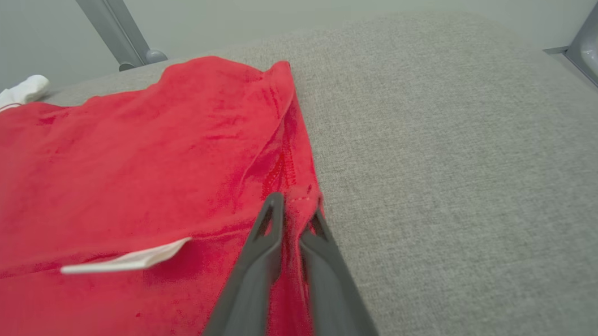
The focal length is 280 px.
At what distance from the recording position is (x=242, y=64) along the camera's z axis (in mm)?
212

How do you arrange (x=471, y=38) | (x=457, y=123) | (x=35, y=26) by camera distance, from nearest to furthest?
(x=457, y=123), (x=471, y=38), (x=35, y=26)

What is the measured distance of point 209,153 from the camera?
167 millimetres

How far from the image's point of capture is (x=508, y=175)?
6.10 inches

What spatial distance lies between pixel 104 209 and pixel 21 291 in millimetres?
54

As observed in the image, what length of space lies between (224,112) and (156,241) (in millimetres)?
94

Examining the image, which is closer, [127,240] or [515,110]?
[127,240]

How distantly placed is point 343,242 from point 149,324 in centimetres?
9.4

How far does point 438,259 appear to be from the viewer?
12.9 cm

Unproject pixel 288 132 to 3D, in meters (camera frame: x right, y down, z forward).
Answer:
(-0.007, -0.022, 0.173)

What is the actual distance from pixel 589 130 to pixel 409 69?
116 millimetres

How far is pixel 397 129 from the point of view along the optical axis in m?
0.179

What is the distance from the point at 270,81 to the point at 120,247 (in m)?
0.142

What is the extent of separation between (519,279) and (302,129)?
0.424ft

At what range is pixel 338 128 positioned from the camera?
0.184 m

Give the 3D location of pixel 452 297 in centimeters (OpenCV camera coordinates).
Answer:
(6.4, 5.5, 11.9)

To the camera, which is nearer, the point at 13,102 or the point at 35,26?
the point at 13,102

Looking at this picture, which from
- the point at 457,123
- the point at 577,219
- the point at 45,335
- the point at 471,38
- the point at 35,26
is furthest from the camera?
the point at 35,26

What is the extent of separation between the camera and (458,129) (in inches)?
6.99

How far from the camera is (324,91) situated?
21.0 cm

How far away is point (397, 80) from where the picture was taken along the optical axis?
0.698 ft

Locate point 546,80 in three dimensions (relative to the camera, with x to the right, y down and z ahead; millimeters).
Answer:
(181, -64, 211)

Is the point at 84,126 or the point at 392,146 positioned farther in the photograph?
the point at 84,126
